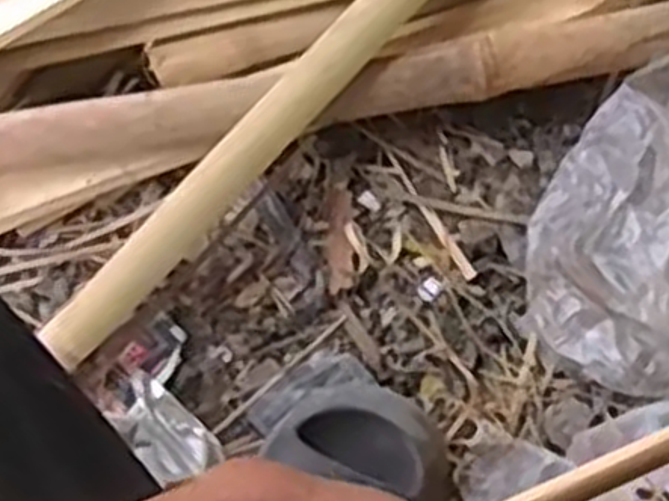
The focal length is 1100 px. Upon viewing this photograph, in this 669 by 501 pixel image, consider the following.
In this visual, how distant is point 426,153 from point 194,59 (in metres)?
0.175

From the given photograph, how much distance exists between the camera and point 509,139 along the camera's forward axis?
797mm

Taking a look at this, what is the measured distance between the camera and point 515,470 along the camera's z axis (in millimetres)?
710

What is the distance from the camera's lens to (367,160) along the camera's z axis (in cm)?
79.8

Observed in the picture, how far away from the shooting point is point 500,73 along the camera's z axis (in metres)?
0.744

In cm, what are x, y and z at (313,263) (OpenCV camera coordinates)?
(-1.3, 0.9, 78.9)

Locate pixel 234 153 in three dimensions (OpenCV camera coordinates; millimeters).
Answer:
(-63, -64, 738)

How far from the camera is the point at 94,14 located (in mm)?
769

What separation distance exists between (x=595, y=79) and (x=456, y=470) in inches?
11.82

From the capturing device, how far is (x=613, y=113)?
72.6 centimetres

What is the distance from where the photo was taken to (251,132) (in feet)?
2.419

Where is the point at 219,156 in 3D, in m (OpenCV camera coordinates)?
(-0.073, -0.062, 0.741)

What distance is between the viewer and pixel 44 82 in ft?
2.698

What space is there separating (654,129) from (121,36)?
369 millimetres

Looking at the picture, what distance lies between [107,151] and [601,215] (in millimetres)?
337

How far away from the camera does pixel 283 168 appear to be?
80.0cm

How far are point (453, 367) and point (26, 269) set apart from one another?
30.9cm

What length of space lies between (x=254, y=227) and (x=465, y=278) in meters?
0.154
